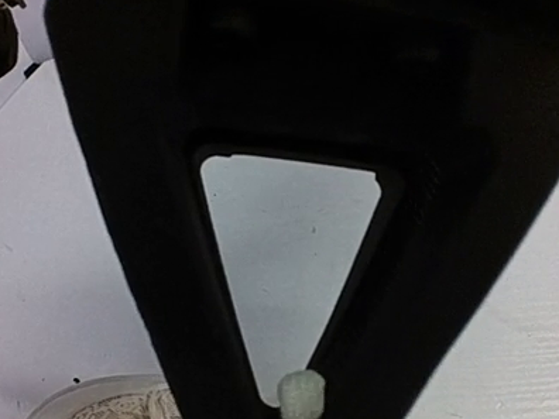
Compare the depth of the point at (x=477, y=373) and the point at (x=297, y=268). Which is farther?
The point at (x=297, y=268).
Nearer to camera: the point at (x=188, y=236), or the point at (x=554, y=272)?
The point at (x=188, y=236).
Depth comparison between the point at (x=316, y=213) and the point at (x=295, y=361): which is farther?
The point at (x=316, y=213).
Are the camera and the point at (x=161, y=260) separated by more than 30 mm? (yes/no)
Yes.
